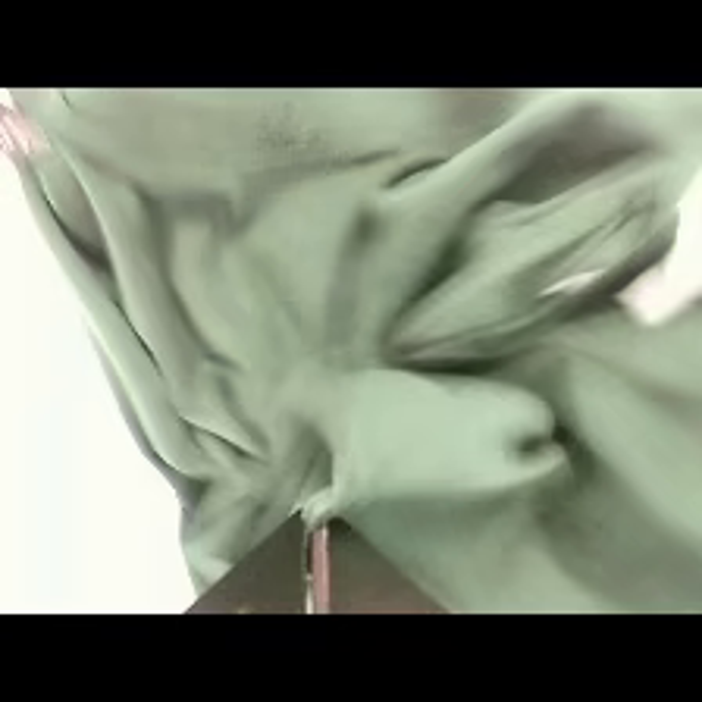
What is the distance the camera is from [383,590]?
0.141 m

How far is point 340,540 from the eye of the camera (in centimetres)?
17.2

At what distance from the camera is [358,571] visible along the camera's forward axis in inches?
5.97

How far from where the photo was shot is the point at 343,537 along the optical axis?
17.2 cm
